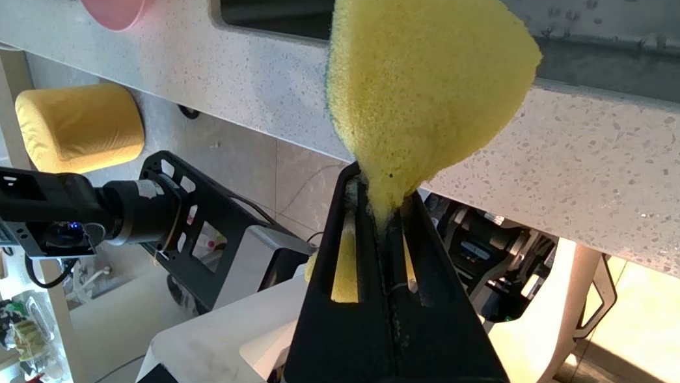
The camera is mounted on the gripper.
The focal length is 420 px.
Depth reading at the surface at (252, 22)? Give it in meters. Answer: 0.46 meters
At what distance from the camera does the surface at (0, 379) appear? Give it in meters. Answer: 3.56 meters
What depth does the camera see the surface at (105, 90) at? Give it in meters. Answer: 2.15 meters
Which one is more in the foreground, the surface at (135, 108) or the surface at (626, 333)? Answer: the surface at (626, 333)
Is the surface at (107, 357) nearer to the camera than the surface at (512, 204), or the other way round? Answer: the surface at (512, 204)
Give the 3D distance separating the surface at (105, 90) and the surface at (512, 204). Give it in meters. Answer: 2.34 meters
Can you measure the surface at (626, 333) to the surface at (252, 22)? Give it in meters. Answer: 1.21 meters
